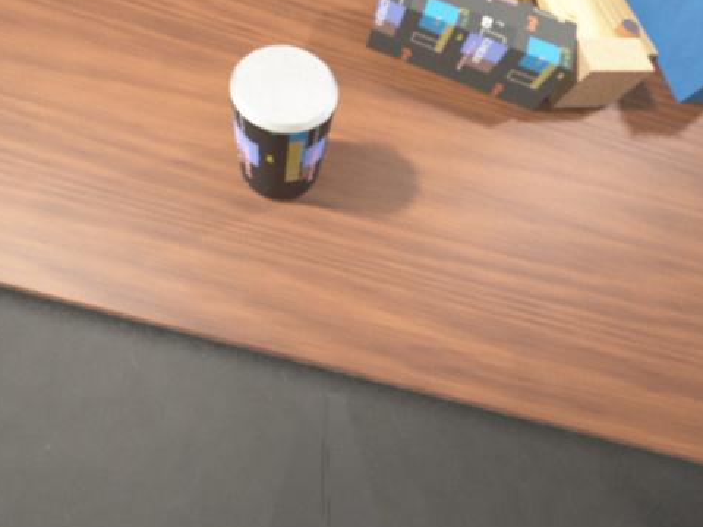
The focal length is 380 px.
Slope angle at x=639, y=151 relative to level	0°
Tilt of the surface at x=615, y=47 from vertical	90°
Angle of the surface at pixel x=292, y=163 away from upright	0°
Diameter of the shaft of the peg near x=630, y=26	24 mm
